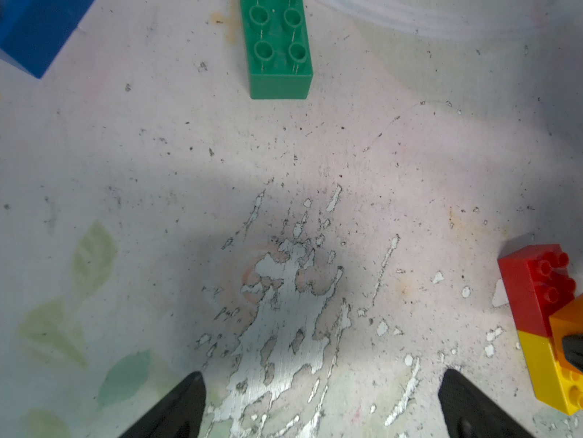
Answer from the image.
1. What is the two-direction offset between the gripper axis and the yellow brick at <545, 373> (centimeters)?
Right: 14.2 cm; down: 5.6 cm.
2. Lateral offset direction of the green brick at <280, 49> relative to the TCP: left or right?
Left.
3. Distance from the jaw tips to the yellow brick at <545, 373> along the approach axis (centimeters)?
~3.9 cm.
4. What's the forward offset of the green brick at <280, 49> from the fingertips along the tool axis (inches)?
~3.3 in.
